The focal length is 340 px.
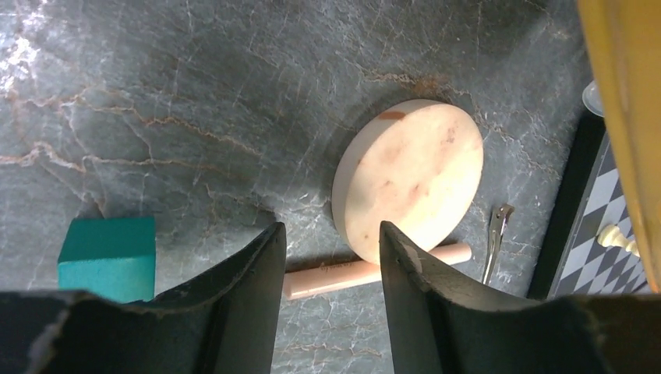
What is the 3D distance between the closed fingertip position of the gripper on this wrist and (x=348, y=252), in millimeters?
39

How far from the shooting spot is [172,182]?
0.405 ft

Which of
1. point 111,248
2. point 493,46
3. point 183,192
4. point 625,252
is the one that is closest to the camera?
point 111,248

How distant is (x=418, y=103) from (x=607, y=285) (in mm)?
387

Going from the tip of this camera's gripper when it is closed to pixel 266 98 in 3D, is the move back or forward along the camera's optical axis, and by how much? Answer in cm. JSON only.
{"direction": "back", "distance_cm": 2.2}

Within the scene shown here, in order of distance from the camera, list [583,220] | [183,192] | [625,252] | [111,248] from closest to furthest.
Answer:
[111,248] < [183,192] < [583,220] < [625,252]

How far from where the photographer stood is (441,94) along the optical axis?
0.553 ft

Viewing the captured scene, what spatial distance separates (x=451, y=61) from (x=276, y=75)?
0.089m

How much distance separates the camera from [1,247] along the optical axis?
0.106 meters

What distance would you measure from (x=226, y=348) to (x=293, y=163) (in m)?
0.089

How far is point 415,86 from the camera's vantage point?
0.158m

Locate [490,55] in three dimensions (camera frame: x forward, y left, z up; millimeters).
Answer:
(174, -81, 69)

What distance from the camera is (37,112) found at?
0.318 feet

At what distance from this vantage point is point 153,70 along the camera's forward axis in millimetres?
106

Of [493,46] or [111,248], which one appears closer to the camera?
[111,248]

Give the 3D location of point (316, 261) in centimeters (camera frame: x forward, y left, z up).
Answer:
(17.5, 1.0, -3.8)

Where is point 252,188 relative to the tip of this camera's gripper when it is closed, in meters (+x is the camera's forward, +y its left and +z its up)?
(-0.009, 0.033, 0.019)

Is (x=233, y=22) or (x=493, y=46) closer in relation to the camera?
(x=233, y=22)

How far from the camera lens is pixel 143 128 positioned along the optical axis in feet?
0.366

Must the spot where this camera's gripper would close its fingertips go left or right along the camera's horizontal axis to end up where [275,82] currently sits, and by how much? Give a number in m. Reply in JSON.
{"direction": "left", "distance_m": 0.021}

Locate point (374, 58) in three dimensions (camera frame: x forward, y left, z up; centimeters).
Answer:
(14.2, -1.6, 5.5)

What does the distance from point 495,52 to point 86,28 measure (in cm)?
17.5

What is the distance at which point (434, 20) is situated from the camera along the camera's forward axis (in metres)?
0.149

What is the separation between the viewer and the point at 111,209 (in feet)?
0.384

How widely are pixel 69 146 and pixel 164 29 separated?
0.047m

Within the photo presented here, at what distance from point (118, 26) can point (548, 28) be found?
0.679 feet

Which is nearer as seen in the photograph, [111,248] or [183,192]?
[111,248]
